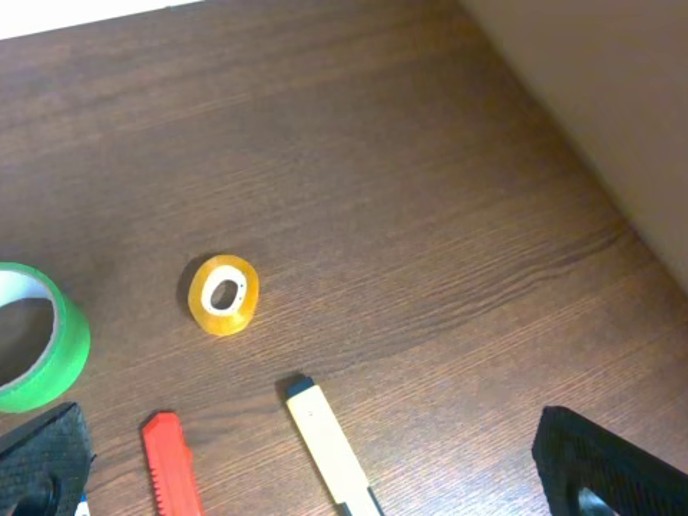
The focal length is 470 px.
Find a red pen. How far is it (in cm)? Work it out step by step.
Location: (168, 450)
Edge pixels: (151, 470), (190, 461)
Span in the image = sqrt((190 - 151)**2 + (470 - 461)**2) = 40 px
Actual span ~ 2.5 cm
Distance from the camera = focal length * actual span / span in the image = 470 * 2.5 / 40 = 29.4 cm
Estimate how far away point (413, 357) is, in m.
0.36
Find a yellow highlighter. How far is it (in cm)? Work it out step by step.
Location: (308, 406)
Edge pixels: (314, 461), (348, 444)
Span in the image = sqrt((348 - 314)**2 + (461 - 444)**2) = 38 px
Actual span ~ 2.5 cm
Distance from the camera = focal length * actual span / span in the image = 470 * 2.5 / 38 = 30.9 cm
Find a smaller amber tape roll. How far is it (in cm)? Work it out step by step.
Location: (222, 321)
Edge pixels: (223, 255), (223, 334)
Span in the image = 334 - 255 = 79 px
Actual span ~ 5.9 cm
Distance from the camera = focal length * actual span / span in the image = 470 * 5.9 / 79 = 35.1 cm
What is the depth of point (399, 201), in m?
0.42
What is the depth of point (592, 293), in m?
0.41
